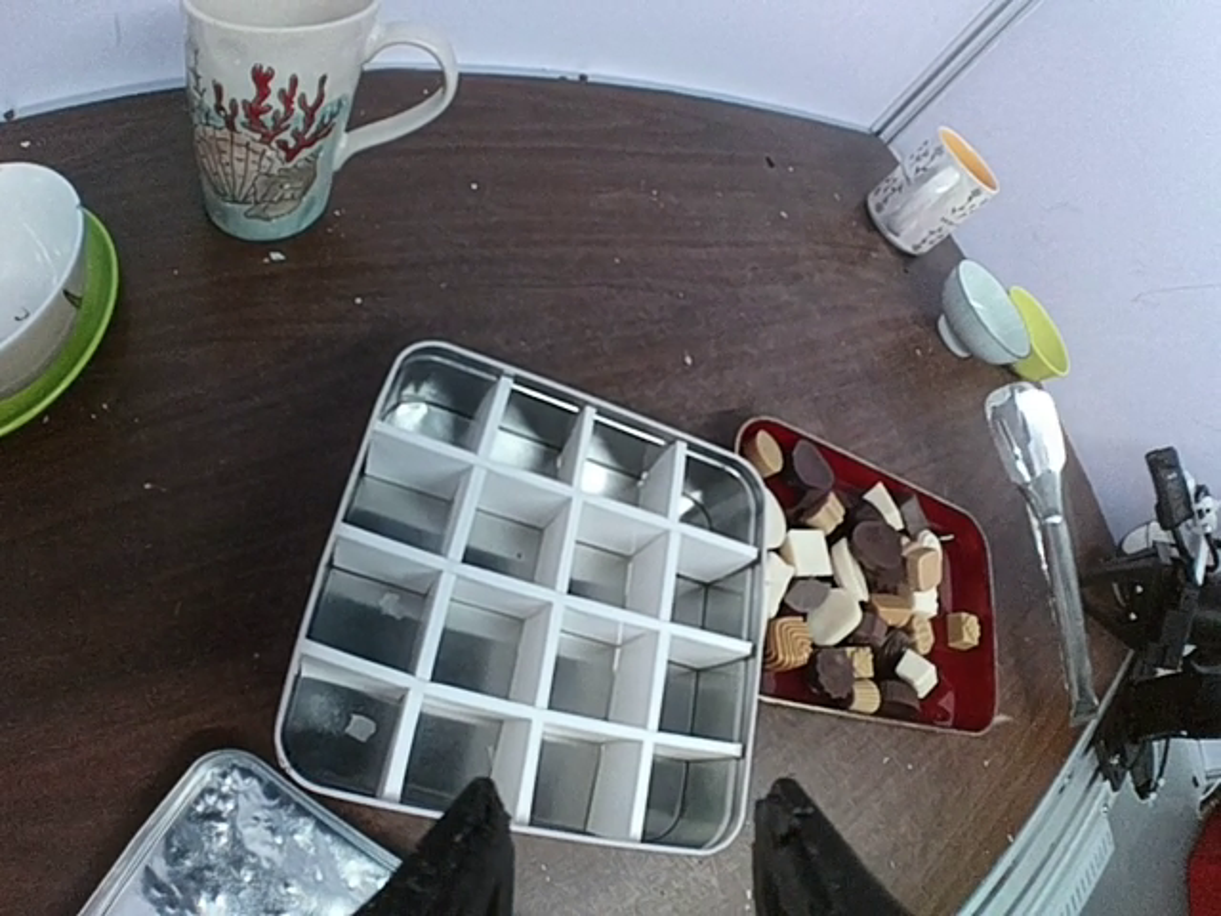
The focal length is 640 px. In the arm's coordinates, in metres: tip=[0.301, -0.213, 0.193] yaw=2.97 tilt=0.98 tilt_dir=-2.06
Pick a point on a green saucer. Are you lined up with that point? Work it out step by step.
Green saucer: at (82, 338)
Going straight down, the gripper lands at: (445, 788)
Error right in the image: about -0.205 m
Error up in the image: about 0.157 m
Image right, in the arm's axes = (cos(yaw), sin(yaw)) = (cos(2.97), sin(2.97)) = (-0.985, 0.171)
Image up, in the arm's axes = (-sin(yaw), cos(yaw)) = (-0.171, -0.985)
Move = error right * image right + error up * image up = -0.205 * (-0.985, 0.171) + 0.157 * (-0.171, -0.985) = (0.175, -0.190) m
Target = tip + move = (0.301, -0.213) + (0.175, -0.190) = (0.476, -0.403) m
Distance to move = sqrt(0.175^2 + (-0.190)^2) = 0.258 m
Lined up (within 0.02 m)? 0.258 >= 0.02, so no
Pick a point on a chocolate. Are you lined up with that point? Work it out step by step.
Chocolate: at (828, 672)
Going straight down, the gripper lands at: (445, 788)
Error right in the image: about 0.192 m
Error up in the image: about 0.063 m
Image right, in the arm's axes = (cos(yaw), sin(yaw)) = (cos(2.97), sin(2.97)) = (-0.985, 0.171)
Image up, in the arm's axes = (-sin(yaw), cos(yaw)) = (-0.171, -0.985)
Move = error right * image right + error up * image up = 0.192 * (-0.985, 0.171) + 0.063 * (-0.171, -0.985) = (-0.200, -0.029) m
Target = tip + move = (0.301, -0.213) + (-0.200, -0.029) = (0.101, -0.242) m
Distance to move = sqrt((-0.200)^2 + (-0.029)^2) = 0.202 m
Lined up (within 0.02 m)? 0.202 >= 0.02, so no
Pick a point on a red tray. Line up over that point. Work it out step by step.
Red tray: at (960, 705)
Going straight down, the gripper lands at: (445, 788)
Error right in the image: about 0.336 m
Error up in the image: about 0.045 m
Image right, in the arm's axes = (cos(yaw), sin(yaw)) = (cos(2.97), sin(2.97)) = (-0.985, 0.171)
Image up, in the arm's axes = (-sin(yaw), cos(yaw)) = (-0.171, -0.985)
Move = error right * image right + error up * image up = 0.336 * (-0.985, 0.171) + 0.045 * (-0.171, -0.985) = (-0.339, 0.013) m
Target = tip + move = (0.301, -0.213) + (-0.339, 0.013) = (-0.038, -0.200) m
Distance to move = sqrt((-0.339)^2 + 0.013^2) = 0.339 m
Lined up before the move (within 0.02 m)? 0.339 >= 0.02, so no
